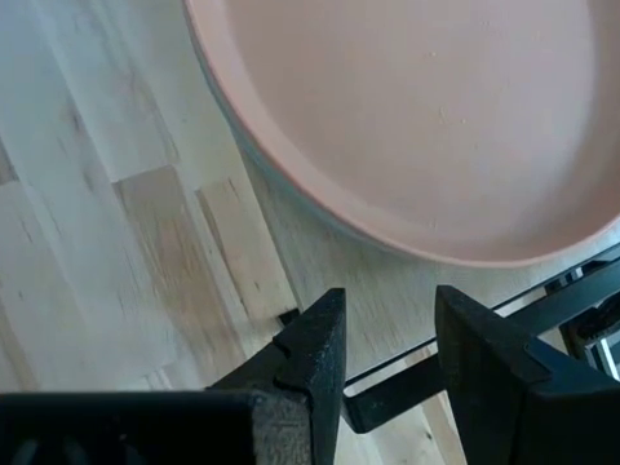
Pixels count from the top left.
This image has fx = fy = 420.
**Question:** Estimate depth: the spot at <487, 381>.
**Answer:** 7.0 cm

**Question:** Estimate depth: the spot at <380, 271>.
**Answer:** 15.2 cm

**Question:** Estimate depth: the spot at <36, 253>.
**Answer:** 26.3 cm

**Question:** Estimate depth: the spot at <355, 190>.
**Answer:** 13.8 cm

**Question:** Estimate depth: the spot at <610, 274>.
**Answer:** 13.6 cm

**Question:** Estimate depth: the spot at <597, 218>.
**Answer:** 13.6 cm

